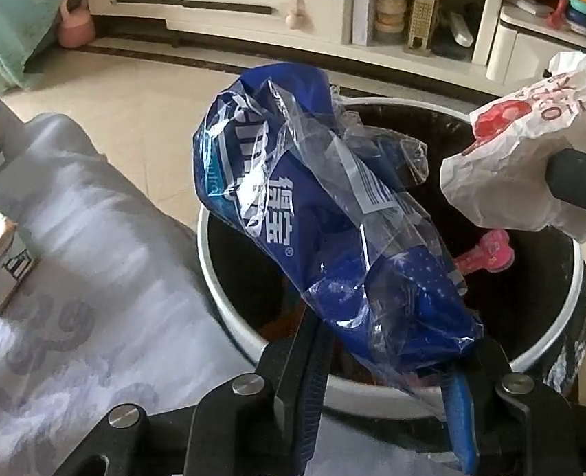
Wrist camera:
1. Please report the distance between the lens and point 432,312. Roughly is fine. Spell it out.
Eight centimetres
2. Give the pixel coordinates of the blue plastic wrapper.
336,235
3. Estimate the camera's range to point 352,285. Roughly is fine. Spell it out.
Nine centimetres
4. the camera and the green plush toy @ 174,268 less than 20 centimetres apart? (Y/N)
Not in this picture
